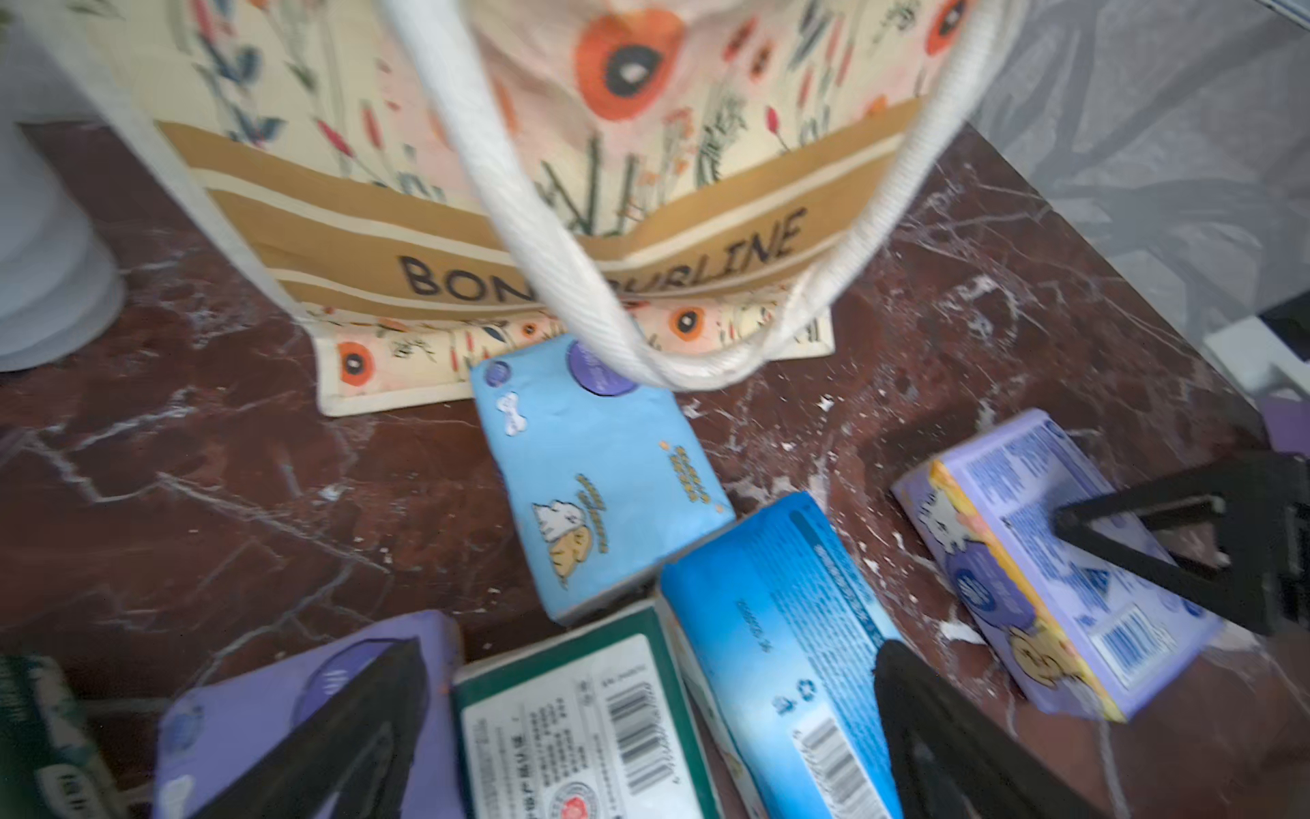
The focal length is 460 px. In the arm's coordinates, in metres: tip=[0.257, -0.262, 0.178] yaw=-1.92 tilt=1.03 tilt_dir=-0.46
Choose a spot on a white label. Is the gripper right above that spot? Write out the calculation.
White label: at (588, 731)
Where the gripper would land: (603, 686)
Gap right in the picture ≈ -0.005 m
Gap up in the picture ≈ -0.015 m
Picture right, in the arm's axes = (cos(yaw), sin(yaw)) = (cos(-1.92), sin(-1.92)) = (-0.342, -0.940)
Picture up, in the arm's axes = (-sin(yaw), cos(yaw)) = (0.940, -0.342)
Move = gap right * picture right + gap up * picture up = -0.005 * (-0.342, -0.940) + (-0.015) * (0.940, -0.342) = (-0.012, 0.010) m
New position = tip + move = (0.257, -0.262) + (-0.012, 0.010) = (0.245, -0.252) m
Distance to move = sqrt((-0.012)^2 + 0.010^2) = 0.016 m
Lined up (within 0.02 m)? 0.016 < 0.02, so yes
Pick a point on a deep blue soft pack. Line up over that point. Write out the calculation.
Deep blue soft pack: at (772, 639)
Where the gripper would land: (603, 686)
Gap right in the picture ≈ 0.070 m
Gap up in the picture ≈ 0.016 m
Picture right, in the arm's axes = (cos(yaw), sin(yaw)) = (cos(-1.92), sin(-1.92)) = (-0.342, -0.940)
Picture up, in the arm's axes = (-sin(yaw), cos(yaw)) = (0.940, -0.342)
Move = gap right * picture right + gap up * picture up = 0.070 * (-0.342, -0.940) + 0.016 * (0.940, -0.342) = (-0.009, -0.071) m
New position = tip + move = (0.257, -0.262) + (-0.009, -0.071) = (0.248, -0.333) m
Distance to move = sqrt((-0.009)^2 + (-0.071)^2) = 0.072 m
Lined up to begin with (within 0.02 m)? 0.072 >= 0.02, so no
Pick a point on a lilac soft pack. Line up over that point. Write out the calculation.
Lilac soft pack: at (271, 701)
Where the gripper would land: (603, 686)
Gap right in the picture ≈ -0.122 m
Gap up in the picture ≈ -0.005 m
Picture right, in the arm's axes = (cos(yaw), sin(yaw)) = (cos(-1.92), sin(-1.92)) = (-0.342, -0.940)
Picture up, in the arm's axes = (-sin(yaw), cos(yaw)) = (0.940, -0.342)
Move = gap right * picture right + gap up * picture up = -0.122 * (-0.342, -0.940) + (-0.005) * (0.940, -0.342) = (0.037, 0.116) m
New position = tip + move = (0.257, -0.262) + (0.037, 0.116) = (0.294, -0.146) m
Distance to move = sqrt(0.037^2 + 0.116^2) = 0.122 m
Lined up to begin with (within 0.02 m)? 0.122 >= 0.02, so no
